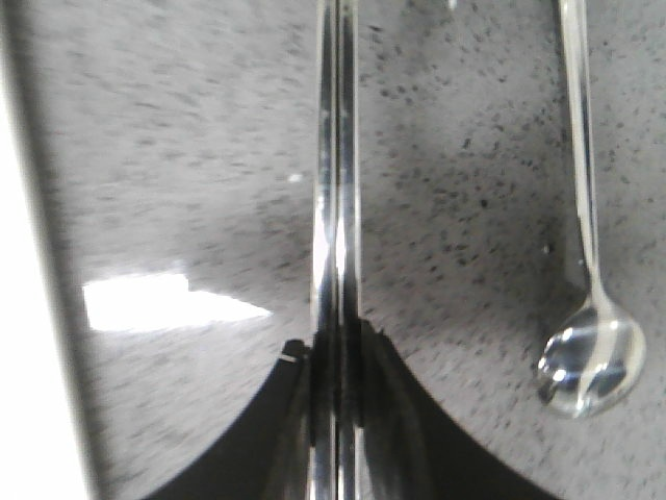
- Distance of pixel (532, 60) from the lens? Answer in a sentence.
- Relative to the camera, pixel (532, 60) sits at a depth of 0.163 m.
- How far apart are pixel (104, 77) and pixel (426, 39) in real space, point to point? Answer in a sentence.
- The 3D distance between pixel (104, 77) and pixel (426, 39) comes to 0.101 m.
- Identify the one closer to the camera: pixel (364, 323) or pixel (282, 44). Answer in a sentence.
- Comparing pixel (364, 323) and pixel (282, 44), the smaller distance from the camera belongs to pixel (364, 323).
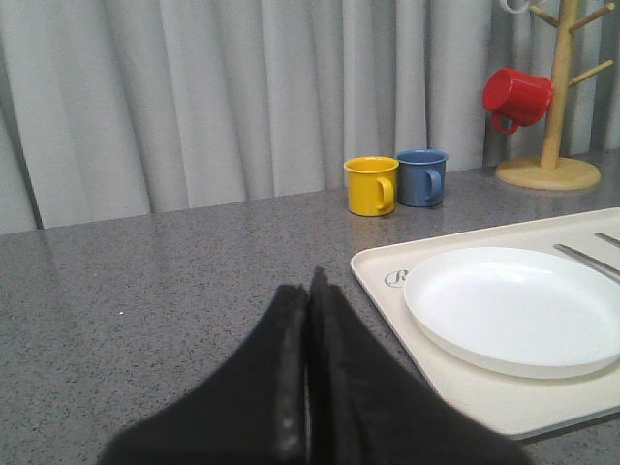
- Distance of pixel (413, 158) from the lens? Answer in a sentence.
- Relative to the camera, pixel (413, 158) sits at a depth of 0.708 m.
- How far apart are pixel (413, 158) and pixel (570, 329) in real space, point to point? Answer in a sentence.
- The 3D distance between pixel (413, 158) and pixel (570, 329) comes to 0.367 m.
- Identify the one closer to the camera: pixel (136, 376) or pixel (111, 90). Answer in a sentence.
- Comparing pixel (136, 376) and pixel (111, 90), the smaller distance from the camera belongs to pixel (136, 376).
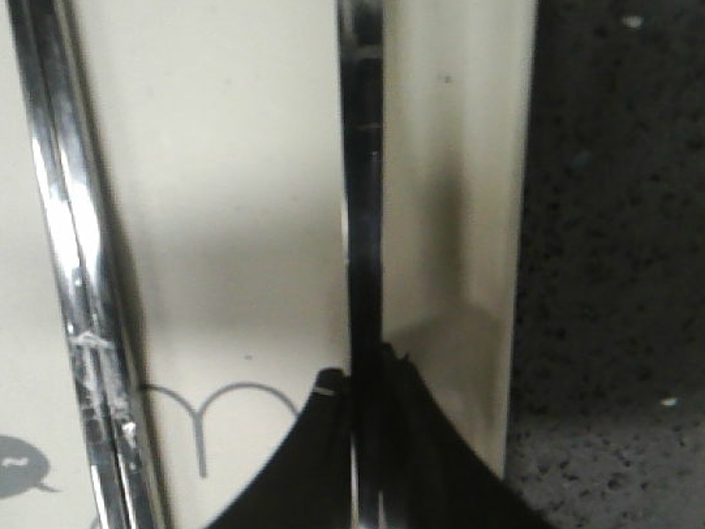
- Distance of pixel (686, 21) from the lens? Answer in a sentence.
- Relative to the camera, pixel (686, 21) sits at a depth of 0.107 m.
- How far apart are pixel (686, 21) and pixel (583, 3) in real space, point to point? Answer in a sentence.
- The 3D distance between pixel (686, 21) and pixel (583, 3) comes to 0.017 m.
- Identify the one closer to the camera: pixel (0, 361) or pixel (171, 78). Answer in a sentence.
- Comparing pixel (0, 361) and pixel (171, 78), the smaller distance from the camera belongs to pixel (171, 78).
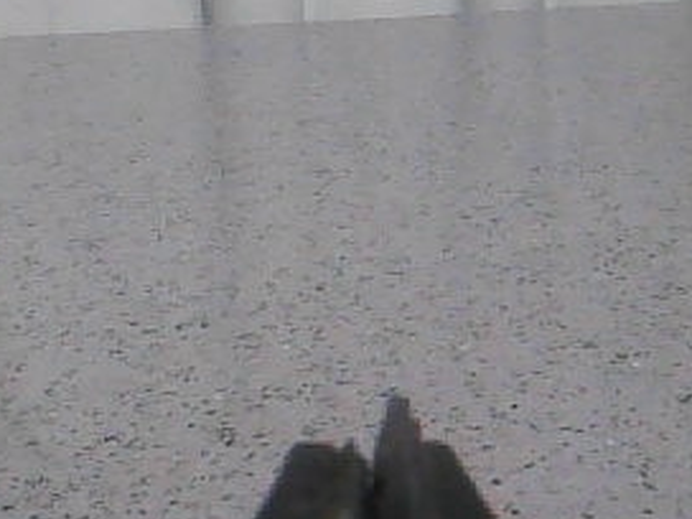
- Distance of pixel (527, 235) from the lens? Answer in a sentence.
- Relative to the camera, pixel (527, 235) sits at a depth of 0.402 m.
- How far apart are pixel (484, 263) and pixel (39, 273) in real space, point to point? Answer in a sentence.
- The 3D distance between pixel (484, 263) and pixel (39, 273) comes to 0.141 m.
- Identify the one closer to the camera: pixel (357, 181) or pixel (39, 273). Answer in a sentence.
- Comparing pixel (357, 181) and pixel (39, 273), the smaller distance from the camera belongs to pixel (39, 273).
